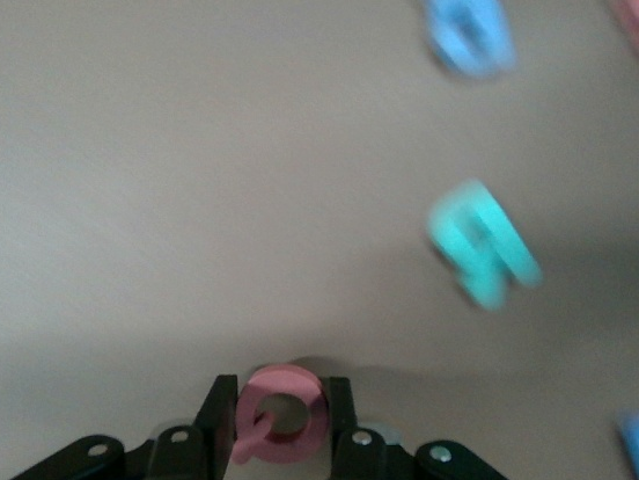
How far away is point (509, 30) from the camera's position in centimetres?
16.7

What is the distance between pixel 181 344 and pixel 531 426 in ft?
0.440

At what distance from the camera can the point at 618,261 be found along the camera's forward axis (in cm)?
16.7

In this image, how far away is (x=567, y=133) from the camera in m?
0.167

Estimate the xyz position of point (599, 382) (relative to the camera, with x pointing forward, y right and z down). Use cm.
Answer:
(16.6, 10.3, 5.2)

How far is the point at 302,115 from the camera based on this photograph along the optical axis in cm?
16.8

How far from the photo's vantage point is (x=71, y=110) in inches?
6.61

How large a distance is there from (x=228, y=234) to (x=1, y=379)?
103 mm

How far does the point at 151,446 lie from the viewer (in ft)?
0.412

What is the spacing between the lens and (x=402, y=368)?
0.166 metres

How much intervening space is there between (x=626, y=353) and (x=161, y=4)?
21.7 centimetres

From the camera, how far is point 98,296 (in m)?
0.167

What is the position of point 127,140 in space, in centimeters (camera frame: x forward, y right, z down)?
(16.8, -7.2, -3.7)

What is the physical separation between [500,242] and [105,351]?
151mm

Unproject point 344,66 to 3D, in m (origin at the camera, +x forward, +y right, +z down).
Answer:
(0.168, 0.009, -0.064)

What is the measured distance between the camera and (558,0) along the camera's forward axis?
0.549 ft

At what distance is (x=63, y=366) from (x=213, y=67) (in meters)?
0.127

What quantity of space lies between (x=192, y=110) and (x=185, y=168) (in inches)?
0.86
